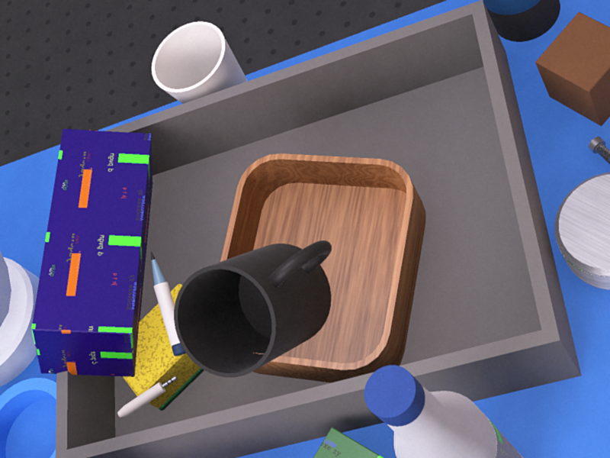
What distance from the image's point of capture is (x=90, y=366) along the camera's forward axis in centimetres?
90.4

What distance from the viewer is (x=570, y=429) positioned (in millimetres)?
804

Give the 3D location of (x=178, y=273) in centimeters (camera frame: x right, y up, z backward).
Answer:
(-11.3, -4.0, -100.0)

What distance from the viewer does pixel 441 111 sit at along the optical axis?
962mm

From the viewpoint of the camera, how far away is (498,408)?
2.729 feet

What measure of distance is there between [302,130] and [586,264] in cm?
30.8

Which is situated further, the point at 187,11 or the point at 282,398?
the point at 187,11

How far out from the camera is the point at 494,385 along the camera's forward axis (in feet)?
2.68

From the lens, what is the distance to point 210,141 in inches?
40.26

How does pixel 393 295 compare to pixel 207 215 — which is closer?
pixel 393 295

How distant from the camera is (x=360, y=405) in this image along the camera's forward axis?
827 mm

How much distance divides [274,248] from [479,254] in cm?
16.6

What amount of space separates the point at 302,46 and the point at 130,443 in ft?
3.79

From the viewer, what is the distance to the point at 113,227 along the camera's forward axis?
91.9cm

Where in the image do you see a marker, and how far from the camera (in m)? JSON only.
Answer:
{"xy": [166, 307], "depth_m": 0.908}

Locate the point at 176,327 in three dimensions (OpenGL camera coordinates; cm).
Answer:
(-9.2, -7.0, -80.6)

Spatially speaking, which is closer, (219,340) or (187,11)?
(219,340)

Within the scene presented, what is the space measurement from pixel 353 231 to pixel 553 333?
0.21m

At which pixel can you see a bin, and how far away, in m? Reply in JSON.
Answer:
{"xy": [356, 260], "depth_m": 0.904}
